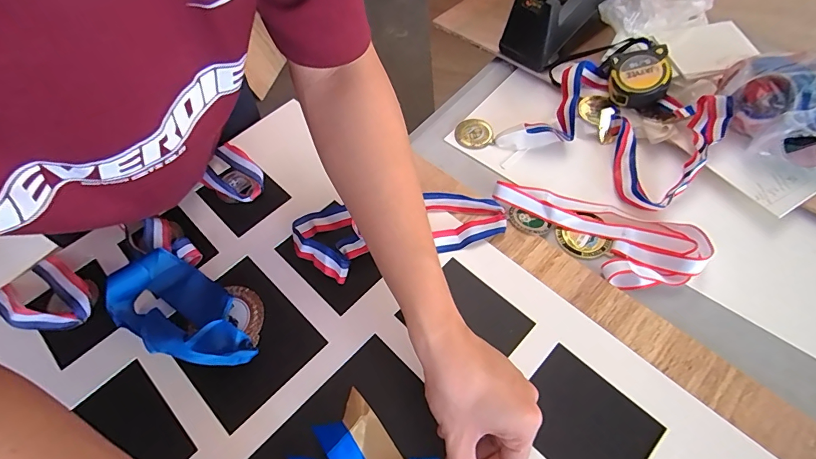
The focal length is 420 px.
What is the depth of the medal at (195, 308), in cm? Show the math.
Opposite edges: (116, 271), (248, 362)
True size ≈ 15.5 cm
Size in the image = sqrt((248 - 116)^2 + (362 - 271)^2) = 160 px
Depth = focal length * true size / size in the image = 420 * 15.5 / 160 = 40.7 cm
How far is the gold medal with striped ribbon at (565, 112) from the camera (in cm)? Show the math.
Opposite edges: (514, 151), (600, 67)
True size ≈ 15.0 cm
Size in the image = sqrt((600 - 514)^2 + (151 - 67)^2) = 120 px
Depth = focal length * true size / size in the image = 420 * 15.0 / 120 = 52.5 cm
